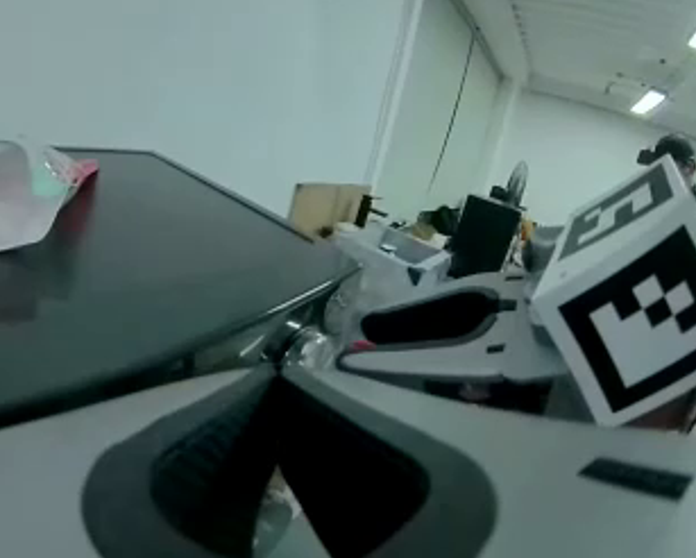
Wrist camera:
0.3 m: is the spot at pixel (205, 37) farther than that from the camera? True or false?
true
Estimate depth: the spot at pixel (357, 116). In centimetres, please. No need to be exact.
149
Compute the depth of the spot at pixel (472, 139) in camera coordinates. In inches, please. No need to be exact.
153
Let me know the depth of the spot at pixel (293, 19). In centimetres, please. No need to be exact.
93
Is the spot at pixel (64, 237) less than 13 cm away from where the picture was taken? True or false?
false
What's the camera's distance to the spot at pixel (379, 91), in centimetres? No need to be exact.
157
